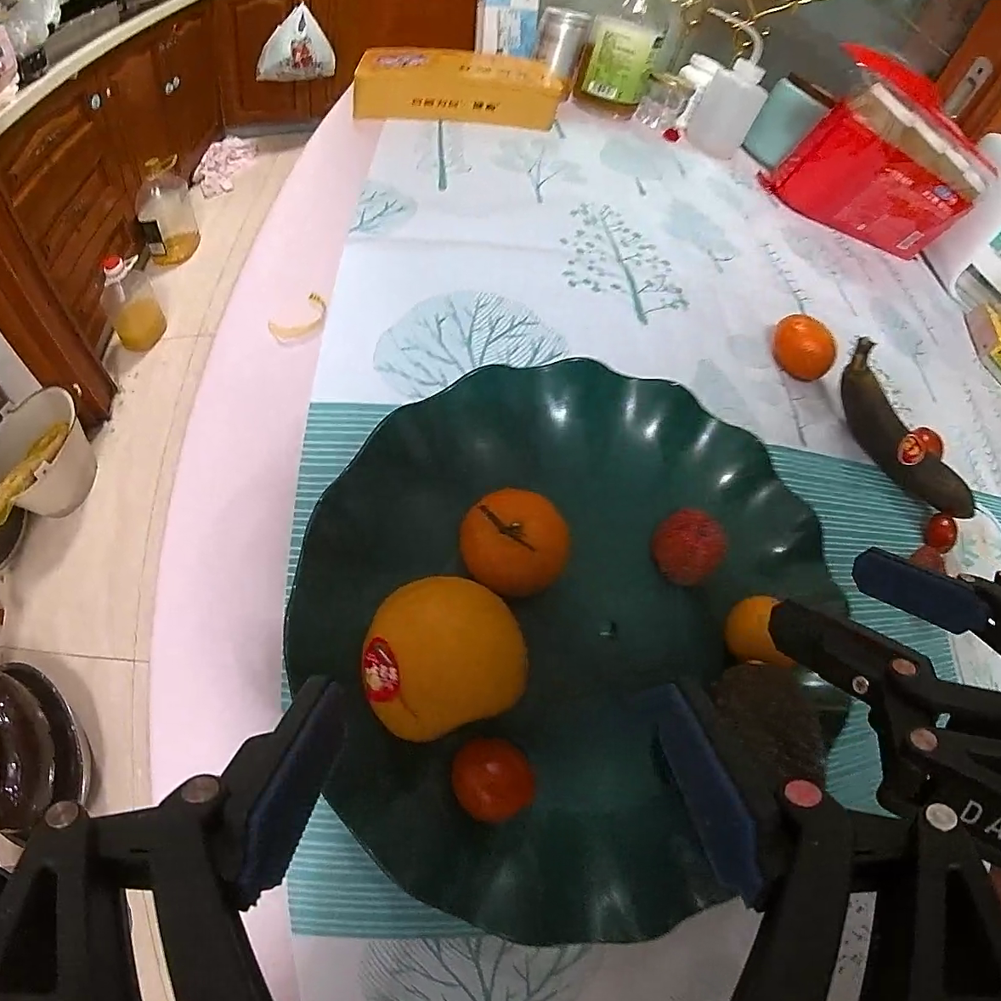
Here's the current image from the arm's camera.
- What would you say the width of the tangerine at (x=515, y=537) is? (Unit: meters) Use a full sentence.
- The true width of the tangerine at (x=515, y=537) is 0.039 meters.
